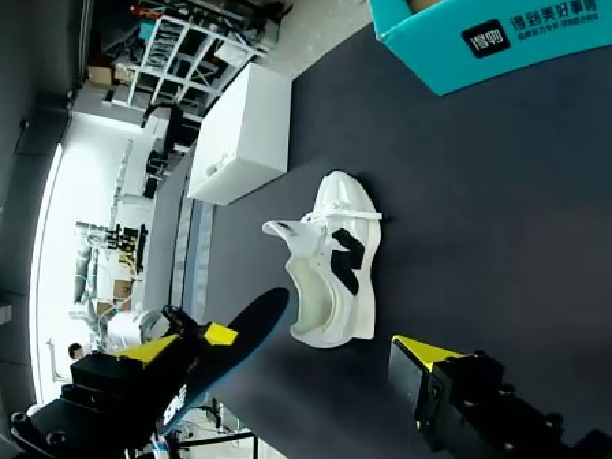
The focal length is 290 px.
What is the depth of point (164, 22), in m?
2.429
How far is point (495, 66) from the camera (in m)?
0.265
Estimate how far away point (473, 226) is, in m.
0.313
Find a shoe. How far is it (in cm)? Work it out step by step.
Location: (332, 245)
Endpoints: (288, 272), (378, 247)
Size in the image = √((378 - 288)² + (272 - 247)²) = 93 px
Real size ≈ 14.3 cm
Depth = focal length × real size / size in the image = 290 × 14.3 / 93 = 44.6 cm
